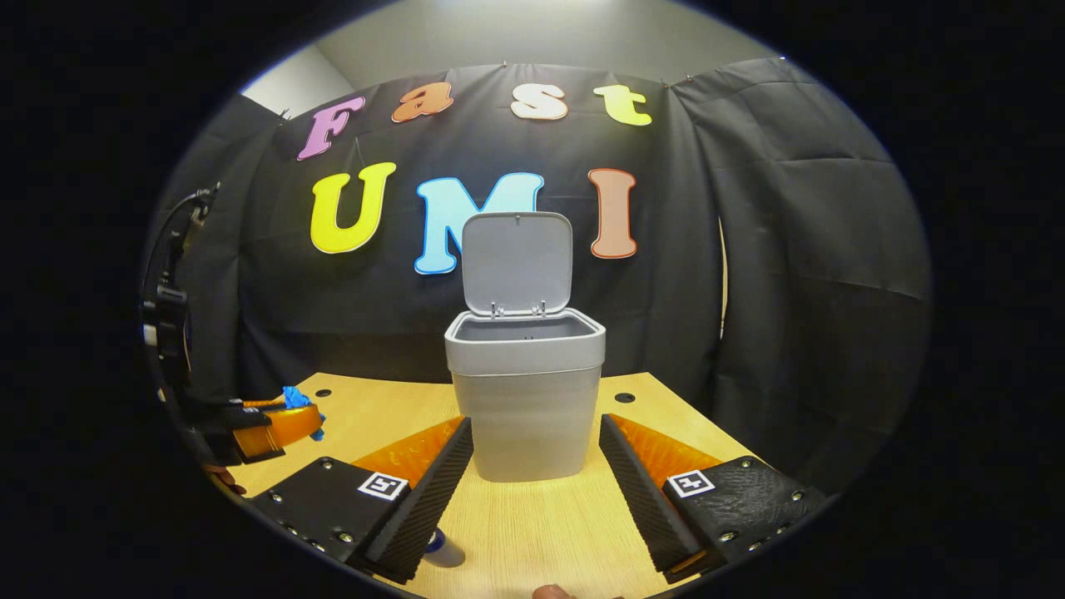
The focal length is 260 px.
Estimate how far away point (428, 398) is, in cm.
61.9
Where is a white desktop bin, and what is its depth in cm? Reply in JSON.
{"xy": [522, 344], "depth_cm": 28.4}
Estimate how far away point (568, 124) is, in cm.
61.0
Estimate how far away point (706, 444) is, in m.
0.375
